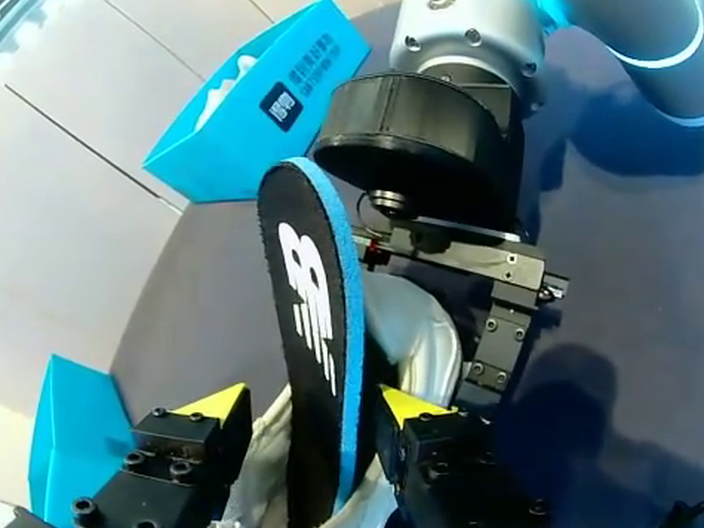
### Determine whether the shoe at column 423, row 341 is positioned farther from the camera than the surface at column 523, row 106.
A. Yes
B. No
B.

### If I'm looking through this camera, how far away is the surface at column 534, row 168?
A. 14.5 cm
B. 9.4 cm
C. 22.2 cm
C.

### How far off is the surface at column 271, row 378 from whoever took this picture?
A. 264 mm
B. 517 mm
A.

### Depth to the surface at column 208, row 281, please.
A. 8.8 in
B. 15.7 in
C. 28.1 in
B.

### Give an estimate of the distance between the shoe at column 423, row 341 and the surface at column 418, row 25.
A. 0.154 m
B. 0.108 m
A.

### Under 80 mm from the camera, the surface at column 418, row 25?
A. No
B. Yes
A.

